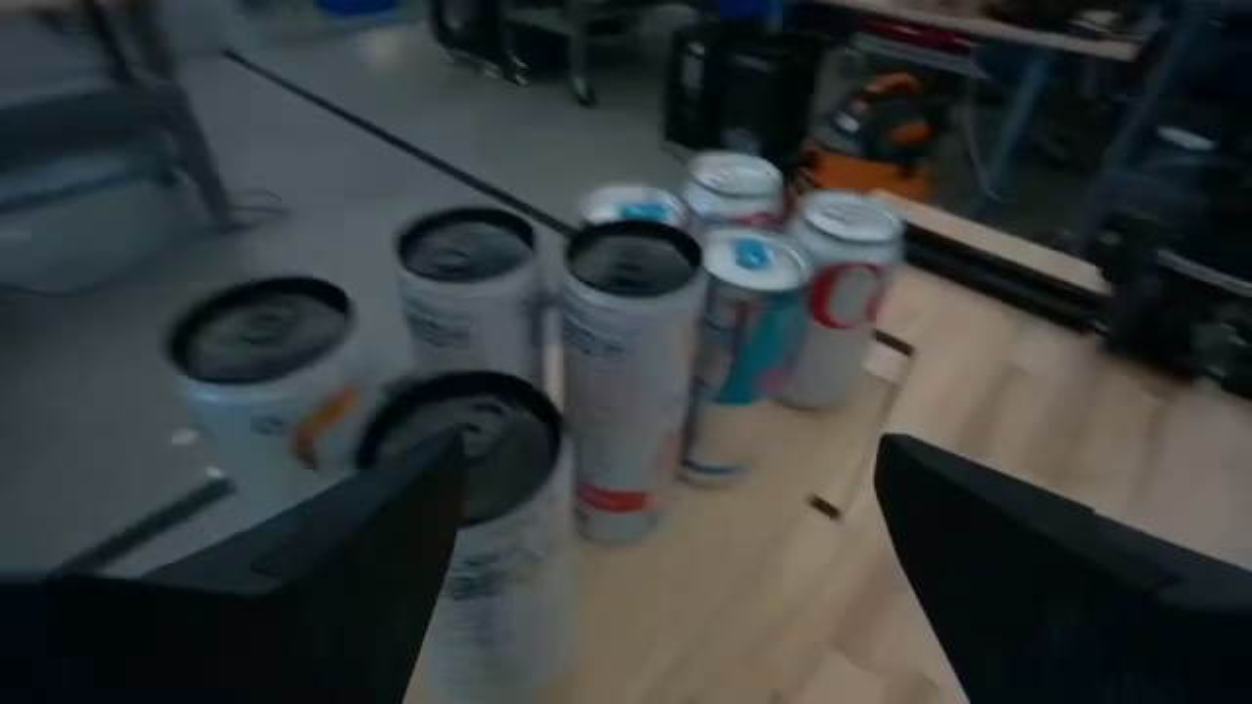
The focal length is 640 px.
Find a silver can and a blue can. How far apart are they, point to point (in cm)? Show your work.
Silver can: at (472, 276), depth ≈ 22.6 cm
Blue can: at (754, 323), depth ≈ 27.7 cm
Difference across the image ≈ 11.1 cm
Depth difference = 27.7 − 22.6 = 5.1 cm
Total distance = √(difference across the image² + depth difference²) = √(11.1² + 5.1²) = 12.2 cm
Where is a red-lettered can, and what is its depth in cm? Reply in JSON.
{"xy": [732, 192], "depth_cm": 35.9}
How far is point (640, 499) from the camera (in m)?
0.298
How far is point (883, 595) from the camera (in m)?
0.469
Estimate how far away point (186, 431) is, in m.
1.597
